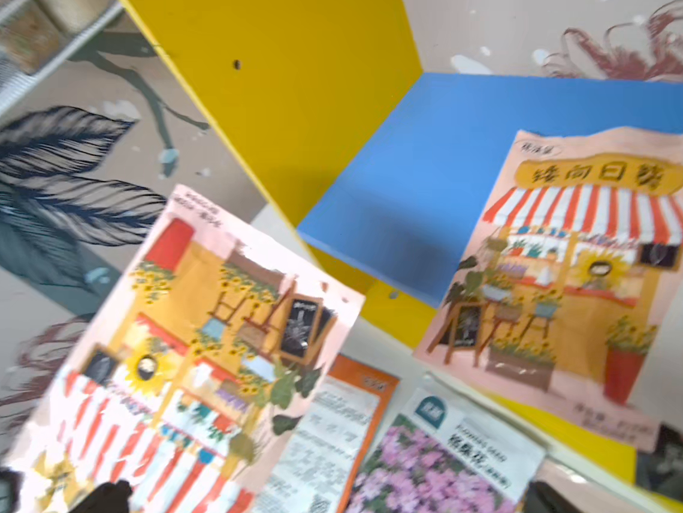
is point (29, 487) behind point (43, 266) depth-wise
no
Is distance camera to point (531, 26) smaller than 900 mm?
yes
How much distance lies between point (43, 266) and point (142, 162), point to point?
187 mm
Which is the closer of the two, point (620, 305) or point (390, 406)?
point (620, 305)
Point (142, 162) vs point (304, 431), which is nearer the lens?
point (304, 431)
